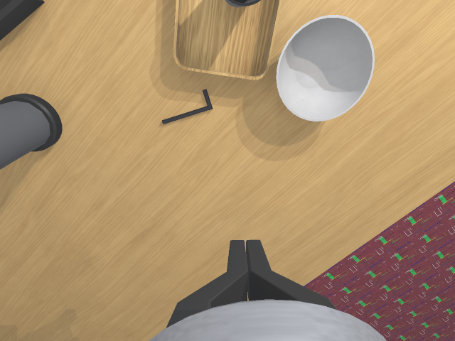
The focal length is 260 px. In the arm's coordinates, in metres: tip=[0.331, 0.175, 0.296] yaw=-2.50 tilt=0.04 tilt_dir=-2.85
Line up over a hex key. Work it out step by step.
Hex key: at (193, 111)
Spot straight below the gripper: (219, 112)
Error right in the image: about -0.044 m
Error up in the image: about 0.003 m
Image right, in the arm's axes = (cos(yaw), sin(yaw)) = (cos(-2.50), sin(-2.50)) = (-0.801, -0.598)
Image up, in the arm's axes = (-sin(yaw), cos(yaw)) = (0.598, -0.801)
Move = error right * image right + error up * image up = -0.044 * (-0.801, -0.598) + 0.003 * (0.598, -0.801) = (0.037, 0.024) m
New position = tip + move = (0.331, 0.175) + (0.037, 0.024) = (0.368, 0.199) m
Length of the move = sqrt(0.037^2 + 0.024^2) = 0.044 m
Lined up before moving (within 0.02 m)? 0.044 >= 0.02, so no
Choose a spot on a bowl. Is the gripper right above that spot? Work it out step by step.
Bowl: at (325, 67)
Spot straight below the gripper: (219, 112)
Error right in the image: about 0.169 m
Error up in the image: about 0.069 m
Image right, in the arm's axes = (cos(yaw), sin(yaw)) = (cos(-2.50), sin(-2.50)) = (-0.801, -0.598)
Image up, in the arm's axes = (-sin(yaw), cos(yaw)) = (0.598, -0.801)
Move = error right * image right + error up * image up = 0.169 * (-0.801, -0.598) + 0.069 * (0.598, -0.801) = (-0.094, -0.156) m
New position = tip + move = (0.331, 0.175) + (-0.094, -0.156) = (0.237, 0.019) m
Length of the move = sqrt((-0.094)^2 + (-0.156)^2) = 0.182 m
Lined up (within 0.02 m)? 0.182 >= 0.02, so no
